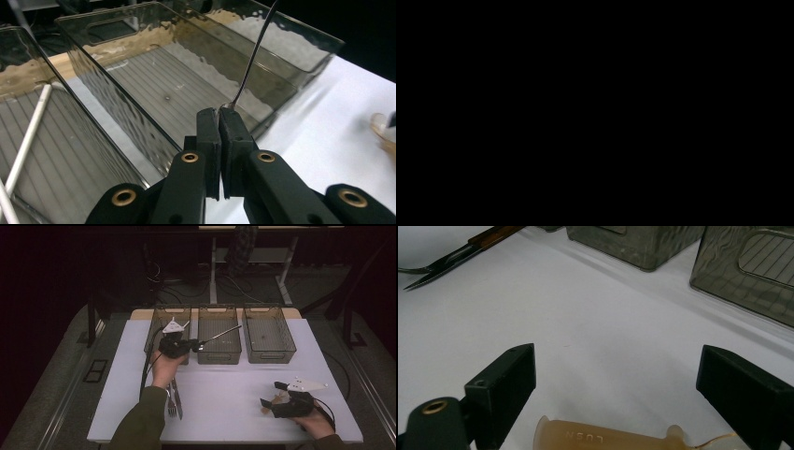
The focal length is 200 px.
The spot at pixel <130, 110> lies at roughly 186mm from the camera.
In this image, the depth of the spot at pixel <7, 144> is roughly 206mm.
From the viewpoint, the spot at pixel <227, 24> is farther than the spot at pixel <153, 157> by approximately 277mm.
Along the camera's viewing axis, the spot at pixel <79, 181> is 192mm out.
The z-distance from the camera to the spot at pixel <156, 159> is 197mm.
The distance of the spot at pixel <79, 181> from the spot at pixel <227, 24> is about 435mm.
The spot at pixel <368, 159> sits 267mm from the camera.
